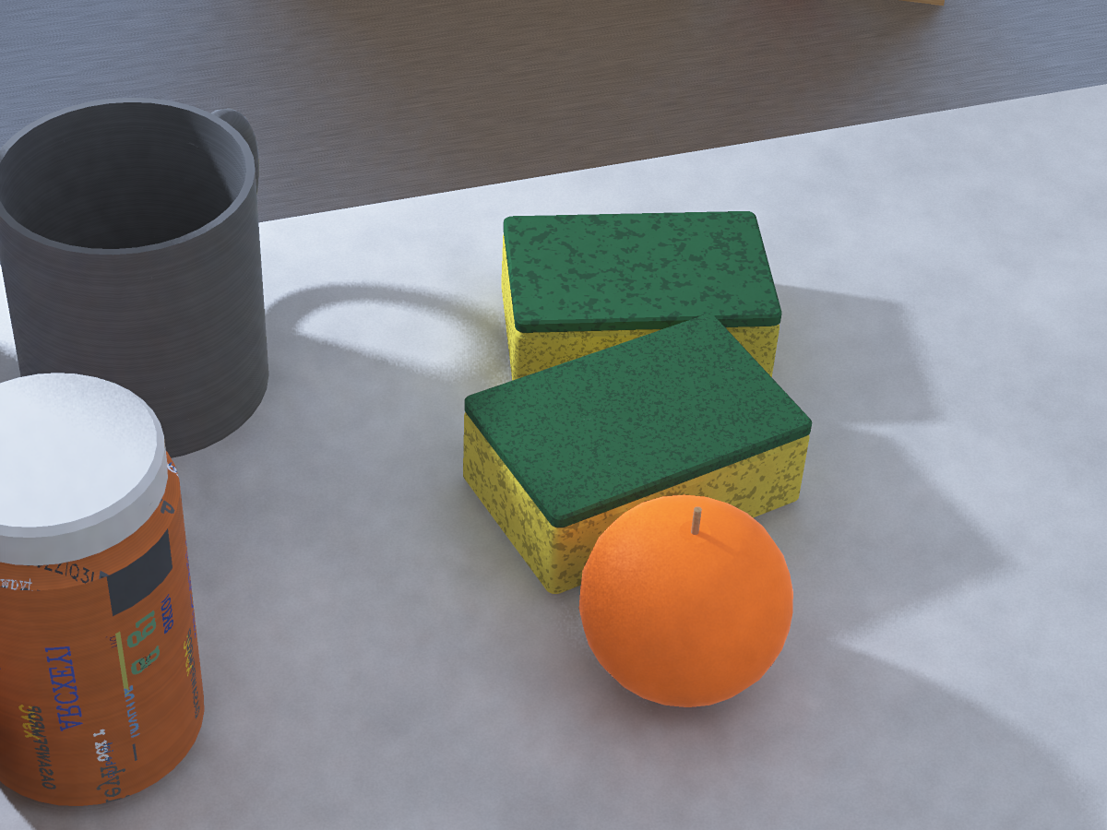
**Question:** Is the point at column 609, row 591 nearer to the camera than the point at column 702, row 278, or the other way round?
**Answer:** the point at column 609, row 591

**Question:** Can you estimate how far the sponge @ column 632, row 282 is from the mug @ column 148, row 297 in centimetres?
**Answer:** about 18.7 centimeters

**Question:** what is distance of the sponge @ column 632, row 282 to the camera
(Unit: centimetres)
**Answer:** about 77.9 centimeters

